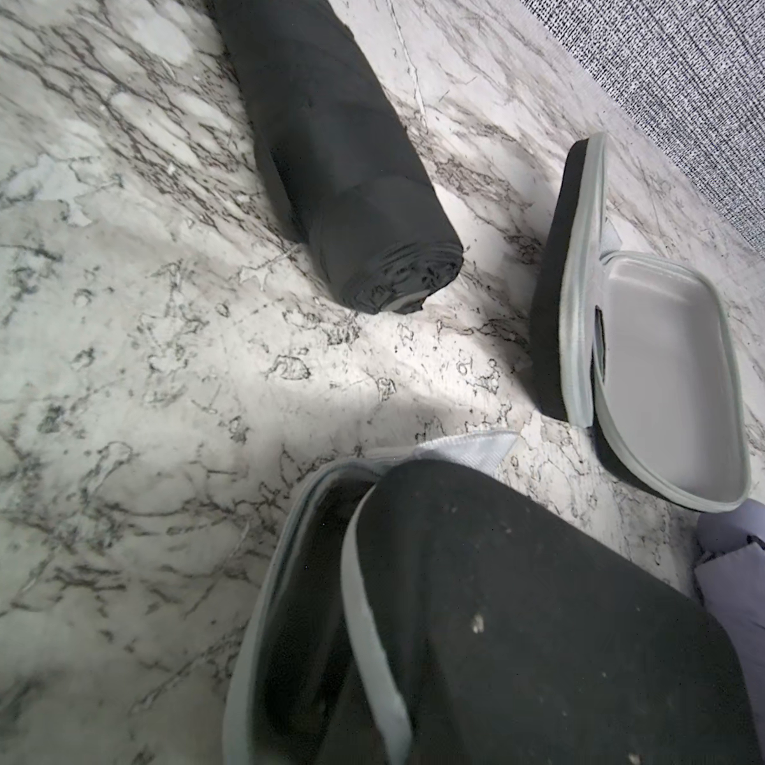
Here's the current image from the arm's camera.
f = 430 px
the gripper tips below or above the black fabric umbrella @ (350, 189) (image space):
Below
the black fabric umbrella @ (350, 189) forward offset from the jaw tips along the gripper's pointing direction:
0.09 meters
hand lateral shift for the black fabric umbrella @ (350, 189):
Left by 0.01 meters
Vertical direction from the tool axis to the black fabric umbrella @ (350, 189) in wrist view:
Up
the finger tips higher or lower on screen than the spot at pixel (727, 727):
Higher
